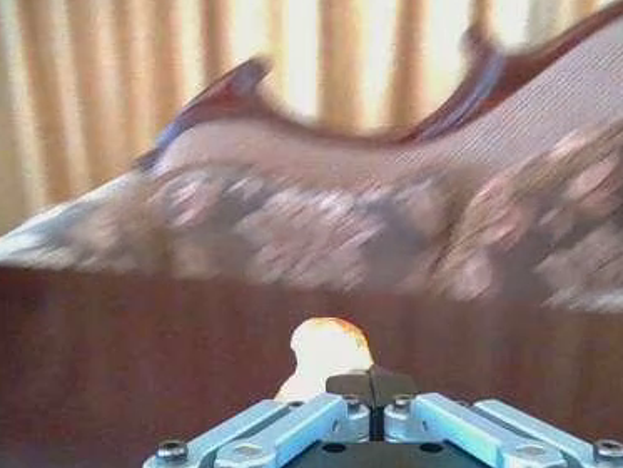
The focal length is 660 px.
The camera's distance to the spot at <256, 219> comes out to 1.50 meters.
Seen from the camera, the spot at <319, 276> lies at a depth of 1.47 meters.
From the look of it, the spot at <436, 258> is 1.48 meters from the camera.
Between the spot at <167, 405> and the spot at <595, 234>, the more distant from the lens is the spot at <595, 234>.
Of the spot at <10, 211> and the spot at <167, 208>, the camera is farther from the spot at <10, 211>.
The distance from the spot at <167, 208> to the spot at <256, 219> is 0.21 meters.
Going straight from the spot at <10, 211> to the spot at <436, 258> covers 1.86 meters.
